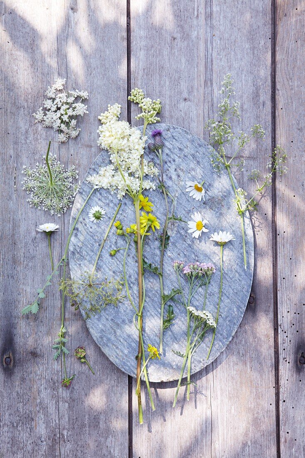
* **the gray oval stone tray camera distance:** 722 mm
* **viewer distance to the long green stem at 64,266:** 711 mm
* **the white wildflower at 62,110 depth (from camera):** 723 mm
